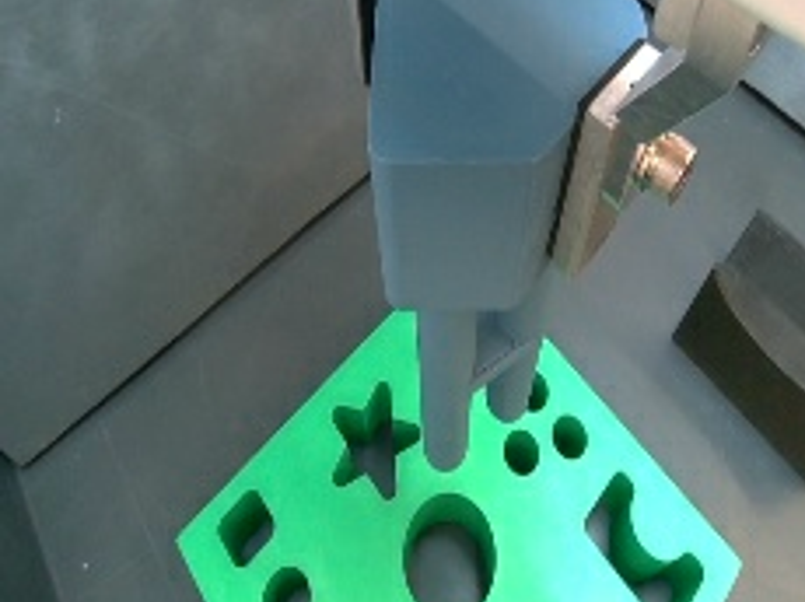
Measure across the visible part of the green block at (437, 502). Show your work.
Real size ≈ 28.0 cm
Edge pixels: (211, 502), (687, 502)
Size in the image = 687 - 211 = 476 px
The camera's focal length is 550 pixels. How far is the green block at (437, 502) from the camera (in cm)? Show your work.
Depth = focal length · real size / size in the image = 550 · 28.0 / 476 = 32.4 cm
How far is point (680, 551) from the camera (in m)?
0.31
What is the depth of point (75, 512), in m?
0.36
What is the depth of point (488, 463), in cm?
33.1
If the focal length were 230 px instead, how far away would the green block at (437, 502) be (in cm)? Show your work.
Depth = focal length · real size / size in the image = 230 · 28.0 / 476 = 13.5 cm
